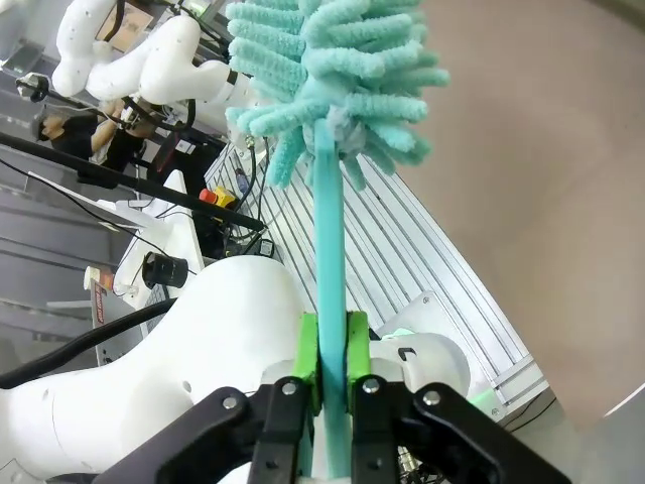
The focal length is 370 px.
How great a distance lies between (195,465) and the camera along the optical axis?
0.078 m

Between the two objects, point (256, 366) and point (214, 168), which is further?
point (214, 168)

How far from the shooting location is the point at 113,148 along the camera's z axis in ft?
7.817

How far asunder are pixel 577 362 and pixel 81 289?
3.678 m

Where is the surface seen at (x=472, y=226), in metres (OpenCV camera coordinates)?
(0.181, -0.028, 0.413)

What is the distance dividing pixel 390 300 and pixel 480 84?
383mm

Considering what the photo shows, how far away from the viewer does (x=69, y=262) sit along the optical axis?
297.6cm

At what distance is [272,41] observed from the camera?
4.25 inches

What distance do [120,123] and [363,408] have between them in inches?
105.88

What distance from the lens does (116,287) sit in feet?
3.809

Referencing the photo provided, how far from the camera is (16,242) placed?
2.568 m

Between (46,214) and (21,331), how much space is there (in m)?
1.389

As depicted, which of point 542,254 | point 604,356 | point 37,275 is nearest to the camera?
point 604,356

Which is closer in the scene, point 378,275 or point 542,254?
point 542,254

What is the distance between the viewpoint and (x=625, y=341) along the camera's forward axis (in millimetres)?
266

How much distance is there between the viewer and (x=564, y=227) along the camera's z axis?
13.24 inches

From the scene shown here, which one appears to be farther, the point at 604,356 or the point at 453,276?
the point at 453,276

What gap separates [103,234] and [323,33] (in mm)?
4166

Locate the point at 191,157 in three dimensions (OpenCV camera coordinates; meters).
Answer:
(-0.853, -0.600, 2.237)

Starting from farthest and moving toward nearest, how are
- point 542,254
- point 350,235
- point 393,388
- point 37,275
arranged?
point 37,275 → point 350,235 → point 542,254 → point 393,388

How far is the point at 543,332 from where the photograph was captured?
330 millimetres

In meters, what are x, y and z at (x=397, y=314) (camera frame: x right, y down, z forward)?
(0.129, 0.110, 0.605)

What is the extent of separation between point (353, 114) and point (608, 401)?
375 millimetres
